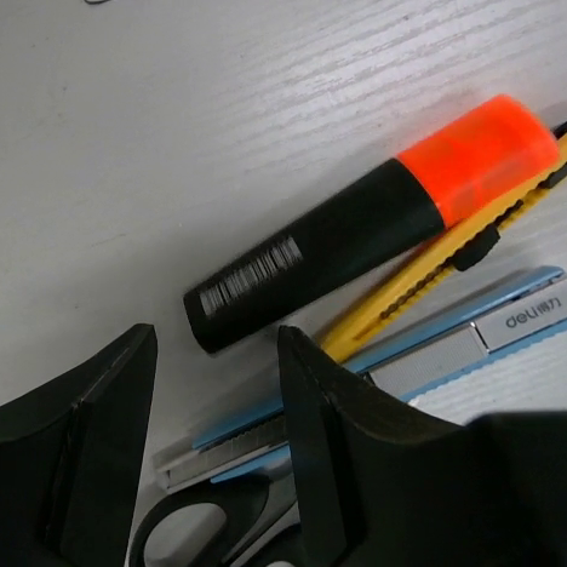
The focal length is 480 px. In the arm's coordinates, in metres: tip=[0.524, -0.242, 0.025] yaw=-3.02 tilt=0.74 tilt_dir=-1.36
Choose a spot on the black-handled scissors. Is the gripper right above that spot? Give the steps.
Black-handled scissors: at (258, 536)
Where the gripper would land: (214, 334)
Error right in the image ≈ 0.014 m
Error up in the image ≈ -0.073 m
Image right, in the arm's axes = (cos(yaw), sin(yaw)) = (cos(-3.02), sin(-3.02)) = (-0.993, -0.121)
Image up, in the arm's axes = (-sin(yaw), cos(yaw)) = (0.121, -0.993)
Move = error right × image right + error up × image up = 0.014 × (-0.993, -0.121) + (-0.073) × (0.121, -0.993) = (-0.023, 0.071) m
Target = tip + move = (0.524, -0.242) + (-0.023, 0.071) = (0.501, -0.171) m
Distance to move = √((-0.023)² + 0.071²) = 0.075 m
Lined up (within 0.02 m)? 0.075 ≥ 0.02, so no
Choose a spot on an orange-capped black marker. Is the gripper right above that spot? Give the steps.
Orange-capped black marker: at (441, 179)
Where the gripper would land: (214, 334)
Error right in the image ≈ 0.062 m
Error up in the image ≈ 0.046 m
Image right, in the arm's axes = (cos(yaw), sin(yaw)) = (cos(-3.02), sin(-3.02)) = (-0.993, -0.121)
Image up, in the arm's axes = (-sin(yaw), cos(yaw)) = (0.121, -0.993)
Move = error right × image right + error up × image up = 0.062 × (-0.993, -0.121) + 0.046 × (0.121, -0.993) = (-0.056, -0.053) m
Target = tip + move = (0.524, -0.242) + (-0.056, -0.053) = (0.468, -0.295) m
Distance to move = √((-0.056)² + (-0.053)²) = 0.077 m
Lined up (within 0.02 m)? 0.077 ≥ 0.02, so no
